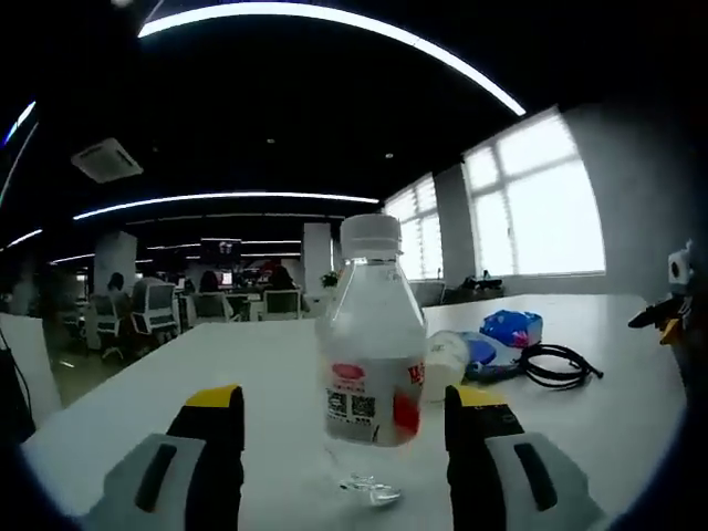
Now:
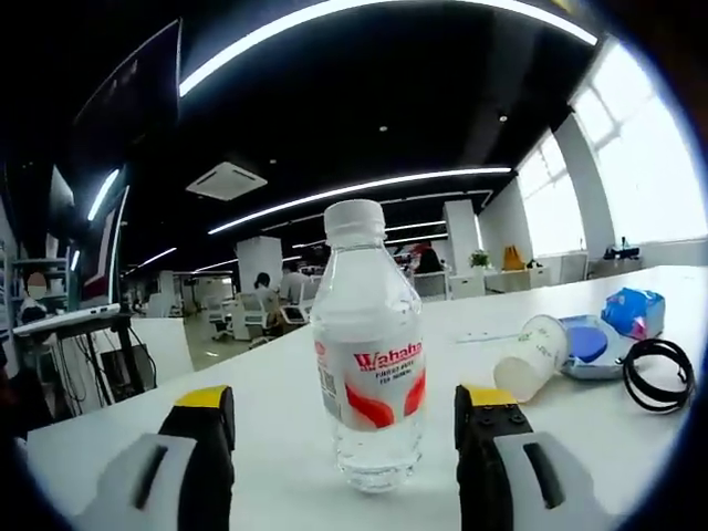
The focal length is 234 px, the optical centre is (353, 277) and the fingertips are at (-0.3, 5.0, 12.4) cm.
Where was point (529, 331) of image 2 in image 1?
[440, 343]
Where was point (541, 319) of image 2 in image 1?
[446, 333]
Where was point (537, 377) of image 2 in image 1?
[458, 378]
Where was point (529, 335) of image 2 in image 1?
[441, 346]
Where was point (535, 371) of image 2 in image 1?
[457, 373]
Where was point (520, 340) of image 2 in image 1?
[433, 350]
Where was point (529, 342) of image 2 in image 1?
[444, 351]
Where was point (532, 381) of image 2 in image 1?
[454, 381]
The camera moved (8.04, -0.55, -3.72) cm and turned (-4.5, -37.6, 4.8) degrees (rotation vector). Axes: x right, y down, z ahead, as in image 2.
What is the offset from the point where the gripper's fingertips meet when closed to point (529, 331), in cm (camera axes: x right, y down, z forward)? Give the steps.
Same point in image 1: (440, 343)
Lens distortion: too large to triangulate
Depth by eye ≈ 19.5 cm
Right of the camera ≈ 19.0 cm
Down from the camera ≈ 5.8 cm
Offset = (right, down, depth) − fingertips = (19.0, 5.8, 19.5) − (-0.3, 5.0, 12.4) = (19.3, 0.8, 7.1) cm
Between the fingers? no
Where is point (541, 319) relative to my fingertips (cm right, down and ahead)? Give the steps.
Same point in image 1: (446, 333)
Lens distortion: too large to triangulate
Depth by eye ≈ 20.0 cm
Right of the camera ≈ 21.5 cm
Down from the camera ≈ 4.8 cm
Offset = (right, down, depth) − fingertips = (21.5, 4.8, 20.0) − (-0.3, 5.0, 12.4) = (21.8, -0.2, 7.6) cm
Between the fingers? no
